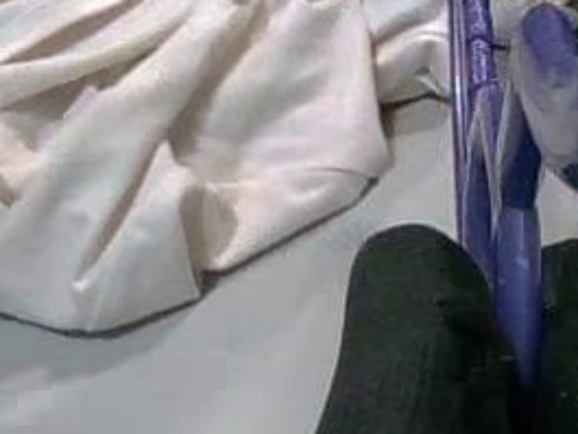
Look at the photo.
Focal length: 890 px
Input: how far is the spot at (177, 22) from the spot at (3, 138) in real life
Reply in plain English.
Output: 66 millimetres
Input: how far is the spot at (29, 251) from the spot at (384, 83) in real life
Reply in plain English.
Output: 123 millimetres
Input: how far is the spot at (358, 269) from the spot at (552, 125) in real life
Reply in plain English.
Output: 30 millimetres
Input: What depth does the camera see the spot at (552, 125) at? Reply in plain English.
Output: Roughly 58 millimetres from the viewpoint.
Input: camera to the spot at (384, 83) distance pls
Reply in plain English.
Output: 295 millimetres or so.
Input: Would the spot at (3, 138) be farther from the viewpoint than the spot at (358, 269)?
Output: Yes
